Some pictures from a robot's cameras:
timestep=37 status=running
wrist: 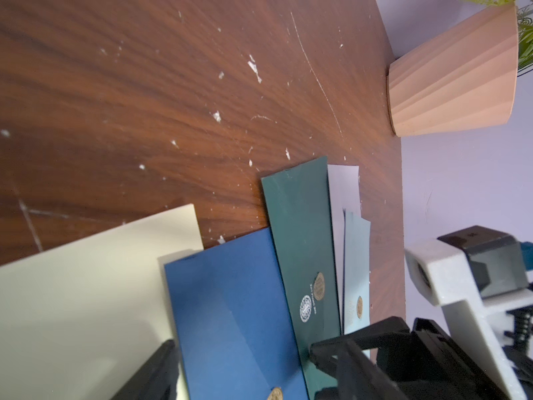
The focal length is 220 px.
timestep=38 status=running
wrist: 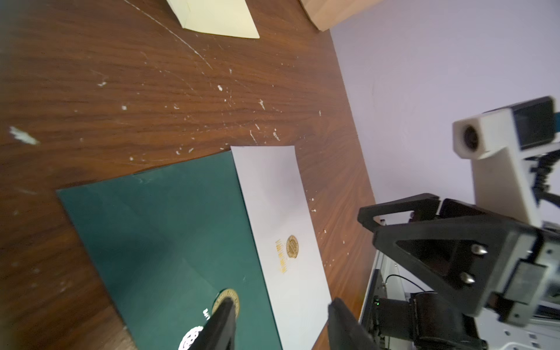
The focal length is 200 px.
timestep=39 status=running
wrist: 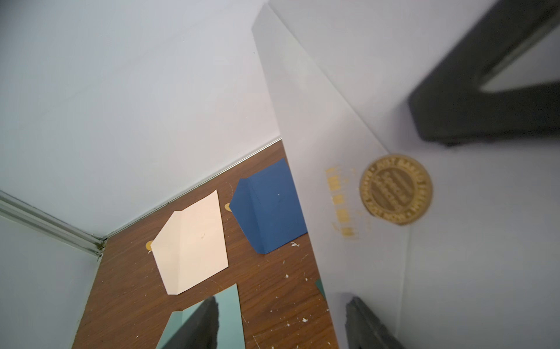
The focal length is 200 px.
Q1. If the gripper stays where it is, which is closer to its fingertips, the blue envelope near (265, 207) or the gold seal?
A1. The gold seal

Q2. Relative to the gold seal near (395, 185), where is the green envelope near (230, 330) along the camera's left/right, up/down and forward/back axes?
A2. Left by 11.5 centimetres / down by 20.2 centimetres / forward by 23.4 centimetres

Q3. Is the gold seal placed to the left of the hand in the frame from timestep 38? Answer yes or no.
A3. No

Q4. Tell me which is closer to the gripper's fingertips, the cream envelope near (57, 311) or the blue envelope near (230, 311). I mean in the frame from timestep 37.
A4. The blue envelope

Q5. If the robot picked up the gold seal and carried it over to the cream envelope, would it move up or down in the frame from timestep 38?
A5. Up

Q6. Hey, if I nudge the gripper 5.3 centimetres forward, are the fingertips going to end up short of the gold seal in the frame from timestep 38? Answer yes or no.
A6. Yes

